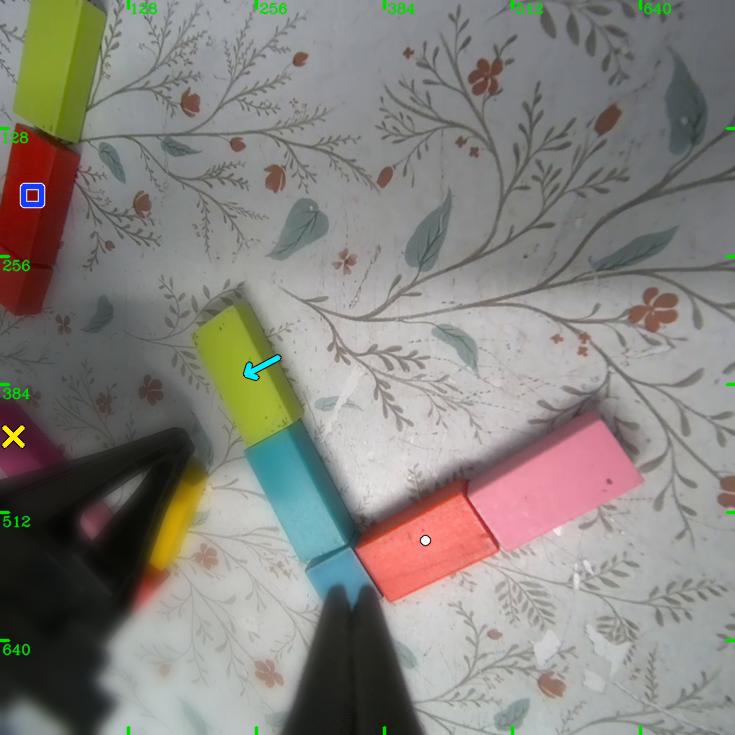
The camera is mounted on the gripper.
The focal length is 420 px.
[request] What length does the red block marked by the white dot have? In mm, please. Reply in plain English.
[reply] The longest measurement of the red block marked by the white dot is around 58 mm.
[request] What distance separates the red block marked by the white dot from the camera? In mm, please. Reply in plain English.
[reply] In this image, the depth of the red block marked by the white dot is roughly 189 mm.
